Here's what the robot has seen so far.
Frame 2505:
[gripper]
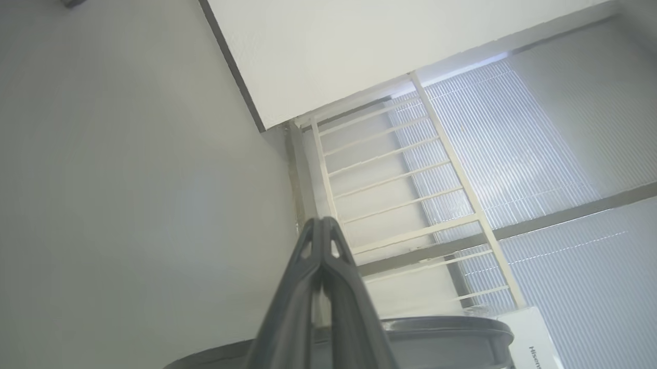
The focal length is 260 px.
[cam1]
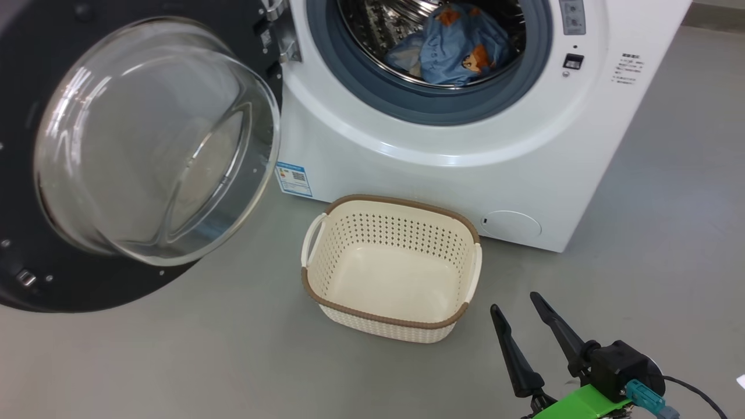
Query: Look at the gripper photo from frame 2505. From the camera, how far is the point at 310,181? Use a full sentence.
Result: The z-distance from the camera to the point at 310,181 is 156 cm.
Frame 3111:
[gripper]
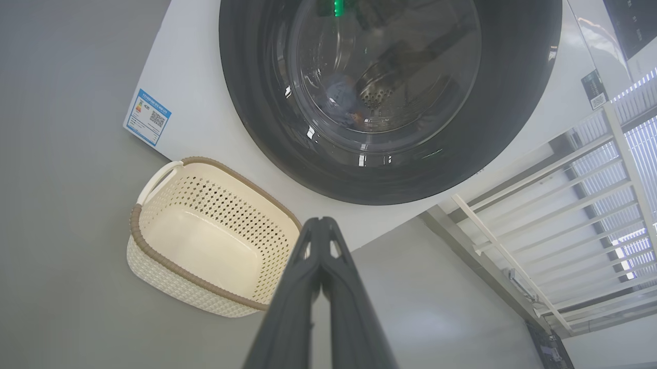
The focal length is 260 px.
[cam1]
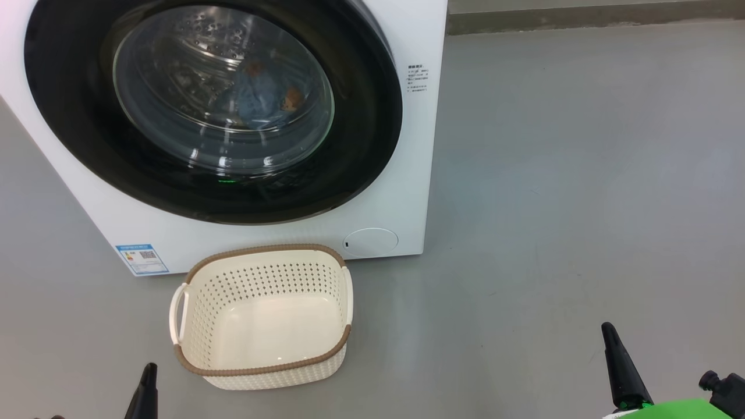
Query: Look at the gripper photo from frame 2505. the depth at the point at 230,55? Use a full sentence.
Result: From where the picture was taken, the point at 230,55 is about 133 cm away.
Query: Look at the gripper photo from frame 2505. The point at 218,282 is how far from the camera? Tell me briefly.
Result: The camera depth at the point at 218,282 is 75 cm.
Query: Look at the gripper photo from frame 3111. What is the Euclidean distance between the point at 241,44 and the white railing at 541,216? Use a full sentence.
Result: The actual distance between the point at 241,44 and the white railing at 541,216 is close to 173 cm.
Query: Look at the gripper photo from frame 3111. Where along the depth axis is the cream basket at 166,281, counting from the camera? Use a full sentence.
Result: Seen from the camera, the cream basket at 166,281 lies at a depth of 35 cm.
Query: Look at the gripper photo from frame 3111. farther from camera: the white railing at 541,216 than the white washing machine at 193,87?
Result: Yes
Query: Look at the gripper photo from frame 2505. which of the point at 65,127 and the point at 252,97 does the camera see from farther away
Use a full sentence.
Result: When the point at 65,127 and the point at 252,97 are compared by camera distance, the farther is the point at 252,97.
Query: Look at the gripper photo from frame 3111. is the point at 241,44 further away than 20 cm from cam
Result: Yes
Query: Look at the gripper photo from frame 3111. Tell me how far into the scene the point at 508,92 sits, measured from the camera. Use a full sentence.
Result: The range from the camera to the point at 508,92 is 35 cm.
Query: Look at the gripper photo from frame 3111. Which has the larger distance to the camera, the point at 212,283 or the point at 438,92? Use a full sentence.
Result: For the point at 212,283 versus the point at 438,92, the deeper object is the point at 212,283.
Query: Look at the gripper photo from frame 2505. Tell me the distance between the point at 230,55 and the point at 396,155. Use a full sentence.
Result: The Euclidean distance from the point at 230,55 to the point at 396,155 measures 108 cm.
